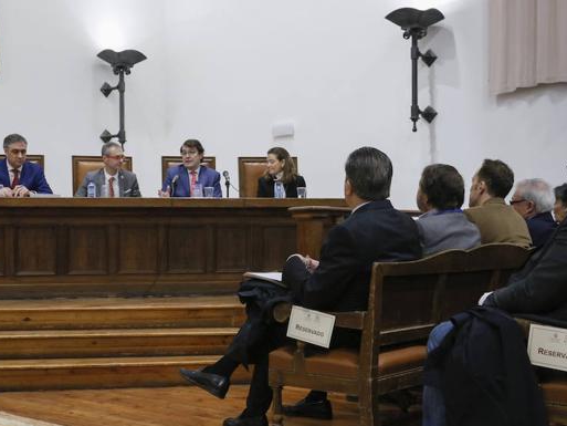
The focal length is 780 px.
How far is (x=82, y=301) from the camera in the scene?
5525 millimetres

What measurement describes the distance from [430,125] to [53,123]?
4.04m

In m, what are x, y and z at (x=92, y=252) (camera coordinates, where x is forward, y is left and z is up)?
(5.88, 1.46, -0.30)

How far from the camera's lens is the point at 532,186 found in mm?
4317

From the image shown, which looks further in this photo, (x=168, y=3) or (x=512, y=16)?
(x=168, y=3)

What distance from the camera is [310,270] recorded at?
337 centimetres

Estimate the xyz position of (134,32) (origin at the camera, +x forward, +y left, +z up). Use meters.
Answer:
(9.09, 1.76, 2.12)

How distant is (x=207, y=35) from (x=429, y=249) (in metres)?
6.46

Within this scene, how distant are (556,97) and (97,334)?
419 centimetres

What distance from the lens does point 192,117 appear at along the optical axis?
9.27 m

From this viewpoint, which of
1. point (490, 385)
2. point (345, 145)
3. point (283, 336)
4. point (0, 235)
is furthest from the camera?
point (345, 145)

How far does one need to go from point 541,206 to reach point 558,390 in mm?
1937

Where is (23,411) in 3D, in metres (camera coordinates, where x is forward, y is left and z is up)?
(4.03, 1.36, -1.04)

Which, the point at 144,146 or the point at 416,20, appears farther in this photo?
the point at 144,146

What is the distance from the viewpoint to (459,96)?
7343 millimetres

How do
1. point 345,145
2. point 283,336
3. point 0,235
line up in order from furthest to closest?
point 345,145 > point 0,235 > point 283,336

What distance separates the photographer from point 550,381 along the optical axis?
2.55 metres

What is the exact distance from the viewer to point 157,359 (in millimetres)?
4771

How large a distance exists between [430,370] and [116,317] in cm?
291

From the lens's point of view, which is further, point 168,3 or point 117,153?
point 168,3

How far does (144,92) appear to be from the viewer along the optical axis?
9242 millimetres

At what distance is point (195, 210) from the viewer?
6.04 metres

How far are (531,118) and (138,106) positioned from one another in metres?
4.60
